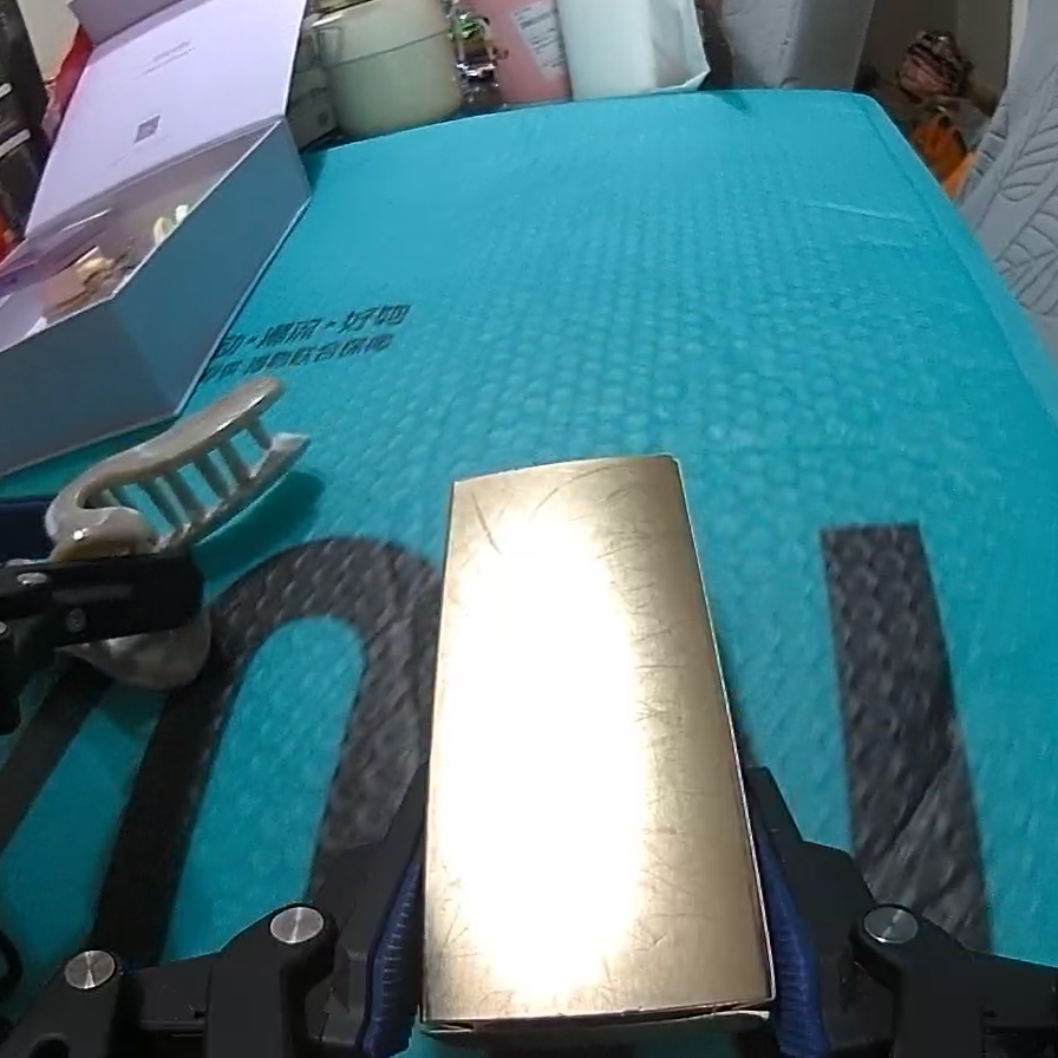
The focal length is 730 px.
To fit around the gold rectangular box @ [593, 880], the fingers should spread 4 cm.
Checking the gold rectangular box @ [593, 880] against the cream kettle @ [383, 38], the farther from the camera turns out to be the cream kettle.
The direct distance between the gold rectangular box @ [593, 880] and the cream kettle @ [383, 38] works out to 52 cm.
